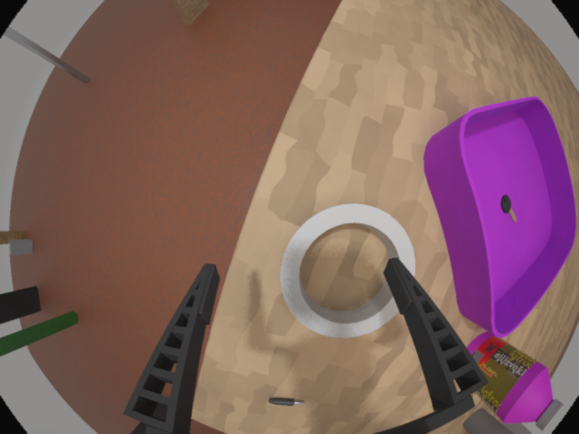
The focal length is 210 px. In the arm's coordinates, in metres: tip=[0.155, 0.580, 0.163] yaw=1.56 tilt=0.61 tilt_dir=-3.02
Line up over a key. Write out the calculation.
Key: at (507, 206)
Where the gripper would land if lowered straight down: (303, 250)
Gap right in the picture ≈ 0.234 m
Gap up in the picture ≈ 0.035 m
Picture right, in the arm's axes = (cos(yaw), sin(yaw)) = (cos(1.56), sin(1.56)) = (0.011, 1.000)
Picture up, in the arm's axes = (-sin(yaw), cos(yaw)) = (-1.000, 0.011)
Move = gap right × picture right + gap up × picture up = 0.234 × (0.011, 1.000) + 0.035 × (-1.000, 0.011) = (-0.032, 0.234) m
New position = tip + move = (0.155, 0.580) + (-0.032, 0.234) = (0.123, 0.814) m
Length of the move = √((-0.032)² + 0.234²) = 0.236 m
Lined up before the move (within 0.02 m)? 0.236 ≥ 0.02, so no
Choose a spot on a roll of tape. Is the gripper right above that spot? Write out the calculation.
Roll of tape: at (365, 313)
Where the gripper would land if lowered straight down: (303, 250)
Gap right in the picture ≈ 0.049 m
Gap up in the picture ≈ -0.051 m
Picture right, in the arm's axes = (cos(yaw), sin(yaw)) = (cos(1.56), sin(1.56)) = (0.011, 1.000)
Picture up, in the arm's axes = (-sin(yaw), cos(yaw)) = (-1.000, 0.011)
Move = gap right × picture right + gap up × picture up = 0.049 × (0.011, 1.000) + (-0.051) × (-1.000, 0.011) = (0.052, 0.048) m
New position = tip + move = (0.155, 0.580) + (0.052, 0.048) = (0.207, 0.628) m
Length of the move = √(0.052² + 0.048²) = 0.071 m
Lined up (within 0.02 m)? 0.071 ≥ 0.02, so no
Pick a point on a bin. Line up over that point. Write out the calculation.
Bin: at (505, 234)
Where the gripper would land if lowered straight down: (303, 250)
Gap right in the picture ≈ 0.234 m
Gap up in the picture ≈ 0.003 m
Picture right, in the arm's axes = (cos(yaw), sin(yaw)) = (cos(1.56), sin(1.56)) = (0.011, 1.000)
Picture up, in the arm's axes = (-sin(yaw), cos(yaw)) = (-1.000, 0.011)
Move = gap right × picture right + gap up × picture up = 0.234 × (0.011, 1.000) + 0.003 × (-1.000, 0.011) = (0.000, 0.234) m
New position = tip + move = (0.155, 0.580) + (0.000, 0.234) = (0.155, 0.814) m
Length of the move = √(0.000² + 0.234²) = 0.234 m
Lined up before the move (within 0.02 m)? 0.234 ≥ 0.02, so no
